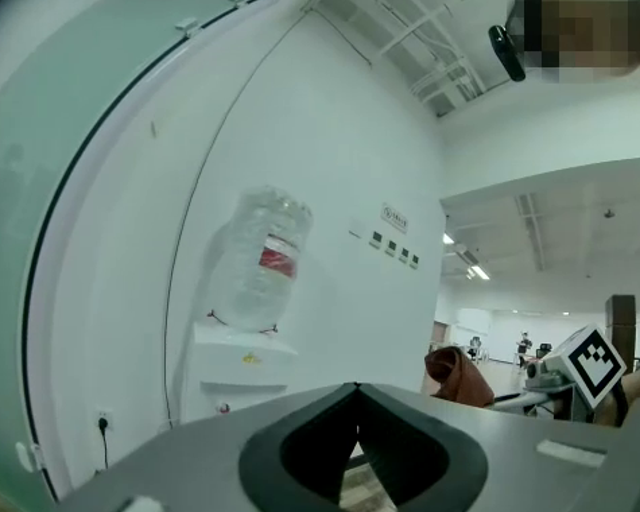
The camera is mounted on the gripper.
Operator: What's the distance to the spot at <464, 334> from the camera position? Answer in millimeters. Digits only.
Robot: 4163
Operator: distance from the spot at <282, 332> to the spot at <505, 303>? Answer in millimeters. Digits only.
Robot: 5823
Operator: What is the distance between the camera and the spot at <329, 225>? Answer in millimeters. Digits only.
Robot: 982
Operator: How far does the spot at <282, 332> lie from the point of view of this shot? Answer in millimeters. Digits only.
Robot: 806
Operator: the depth at the spot at <373, 278>? Answer in millimeters. Digits only.
Robot: 1083
Operator: From the camera, how far is the spot at <516, 222>? Answer in millimeters. Digits only.
Robot: 2597
Operator: Please compare the spot at <218, 192> and the spot at <505, 303> and say which is nearer to the camera.
Robot: spot at <218, 192>
